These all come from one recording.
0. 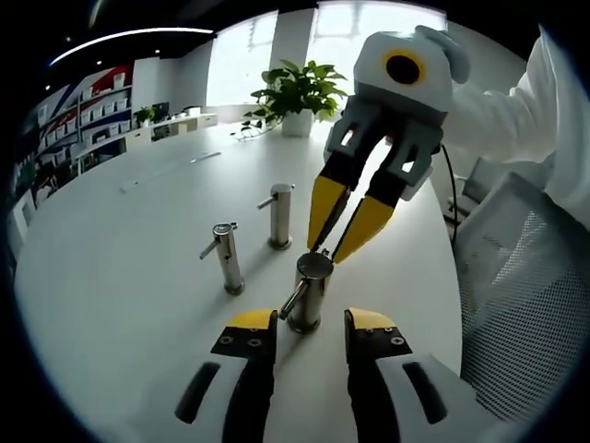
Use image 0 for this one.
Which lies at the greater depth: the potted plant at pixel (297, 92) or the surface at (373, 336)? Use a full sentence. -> Between the potted plant at pixel (297, 92) and the surface at (373, 336), the more distant from the lens is the potted plant at pixel (297, 92).
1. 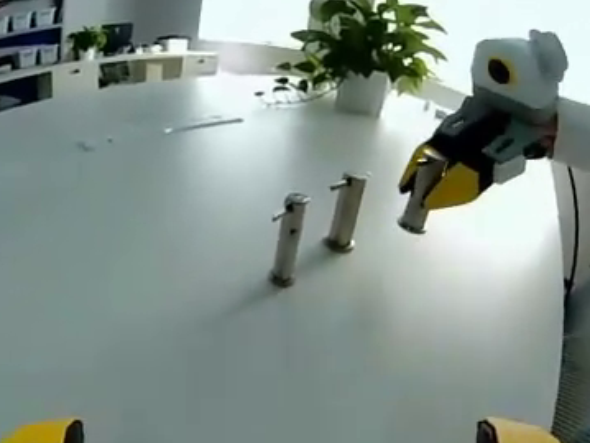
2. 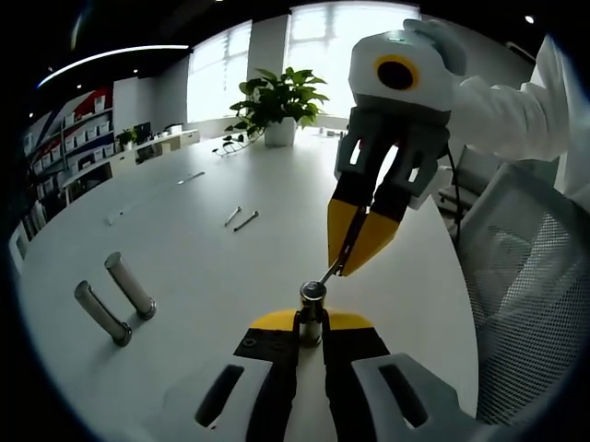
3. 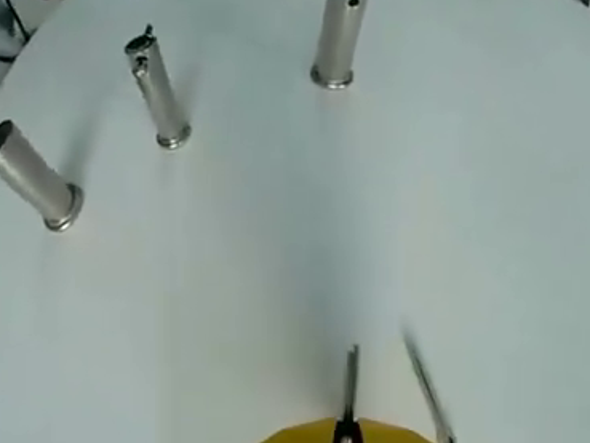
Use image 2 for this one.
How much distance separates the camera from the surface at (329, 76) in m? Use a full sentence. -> The distance between the lens and the surface at (329, 76) is 1.935 metres.
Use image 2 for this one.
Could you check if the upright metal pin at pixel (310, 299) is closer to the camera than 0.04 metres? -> No
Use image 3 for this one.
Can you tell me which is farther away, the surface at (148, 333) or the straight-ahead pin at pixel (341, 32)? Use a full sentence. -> Comparing the surface at (148, 333) with the straight-ahead pin at pixel (341, 32), the object at greater depth is the straight-ahead pin at pixel (341, 32).
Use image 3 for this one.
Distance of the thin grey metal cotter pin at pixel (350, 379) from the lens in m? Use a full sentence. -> The thin grey metal cotter pin at pixel (350, 379) has a depth from the camera of 0.123 metres.
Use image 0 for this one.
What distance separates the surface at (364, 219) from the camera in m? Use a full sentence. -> The z-distance from the camera to the surface at (364, 219) is 0.115 metres.
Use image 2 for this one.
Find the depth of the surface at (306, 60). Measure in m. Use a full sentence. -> The surface at (306, 60) has a depth from the camera of 1.903 metres.
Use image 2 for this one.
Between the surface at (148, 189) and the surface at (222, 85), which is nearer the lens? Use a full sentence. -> The nearer to the camera, of the surface at (222, 85) and the surface at (148, 189), is the surface at (148, 189).
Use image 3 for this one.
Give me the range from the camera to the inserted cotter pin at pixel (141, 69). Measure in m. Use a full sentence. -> From the lens, the inserted cotter pin at pixel (141, 69) is about 0.115 metres away.
